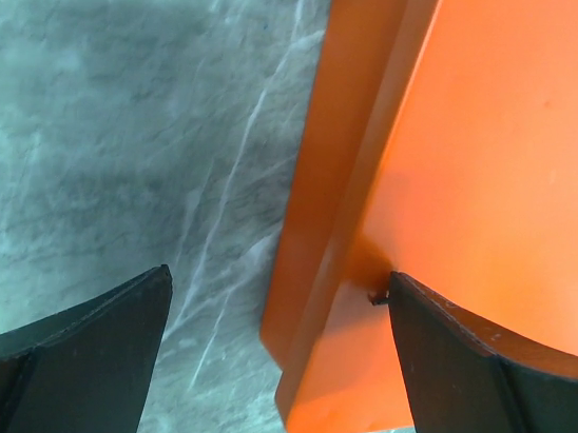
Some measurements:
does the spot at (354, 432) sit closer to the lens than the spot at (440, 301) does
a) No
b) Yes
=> a) No
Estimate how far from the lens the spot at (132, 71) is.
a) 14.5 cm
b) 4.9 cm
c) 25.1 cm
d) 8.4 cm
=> a) 14.5 cm
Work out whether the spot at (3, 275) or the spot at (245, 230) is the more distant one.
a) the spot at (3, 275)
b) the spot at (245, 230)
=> b) the spot at (245, 230)
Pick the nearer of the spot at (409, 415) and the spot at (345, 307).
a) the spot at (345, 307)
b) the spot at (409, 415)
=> a) the spot at (345, 307)
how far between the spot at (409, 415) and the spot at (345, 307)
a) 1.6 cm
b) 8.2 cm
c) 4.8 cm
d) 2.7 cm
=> b) 8.2 cm
